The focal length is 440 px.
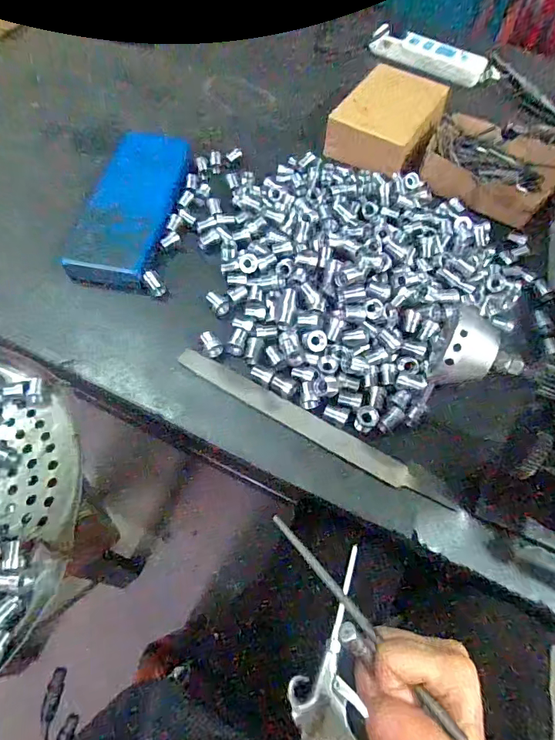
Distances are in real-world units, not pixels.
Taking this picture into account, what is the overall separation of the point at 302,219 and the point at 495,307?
0.25 m

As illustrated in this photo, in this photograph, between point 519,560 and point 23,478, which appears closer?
point 519,560

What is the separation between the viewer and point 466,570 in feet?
1.25

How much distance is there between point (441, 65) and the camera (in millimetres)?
771

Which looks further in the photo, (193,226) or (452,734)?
(193,226)

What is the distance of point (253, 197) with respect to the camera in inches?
21.73

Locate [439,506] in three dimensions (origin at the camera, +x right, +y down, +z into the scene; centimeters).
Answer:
(14.9, 12.5, 40.0)

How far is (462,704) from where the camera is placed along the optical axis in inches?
9.25

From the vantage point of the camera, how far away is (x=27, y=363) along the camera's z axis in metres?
0.49

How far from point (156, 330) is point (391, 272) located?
0.27 meters

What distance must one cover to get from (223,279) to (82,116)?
450mm

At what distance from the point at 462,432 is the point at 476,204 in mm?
349

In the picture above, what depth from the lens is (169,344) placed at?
18.32 inches

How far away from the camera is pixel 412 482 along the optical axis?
1.323ft

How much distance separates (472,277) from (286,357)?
0.23m

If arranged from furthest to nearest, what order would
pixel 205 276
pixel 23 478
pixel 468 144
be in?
1. pixel 468 144
2. pixel 205 276
3. pixel 23 478

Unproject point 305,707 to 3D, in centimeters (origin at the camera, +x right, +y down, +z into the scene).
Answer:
(2.4, 29.1, 37.7)

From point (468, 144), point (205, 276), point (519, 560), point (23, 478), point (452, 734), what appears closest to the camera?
point (452, 734)

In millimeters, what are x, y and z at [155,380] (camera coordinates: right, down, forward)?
(-125, 11, 448)

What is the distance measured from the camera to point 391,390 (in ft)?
1.44

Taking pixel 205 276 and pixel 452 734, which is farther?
pixel 205 276

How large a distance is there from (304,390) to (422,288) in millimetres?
175

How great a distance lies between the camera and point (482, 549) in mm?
388
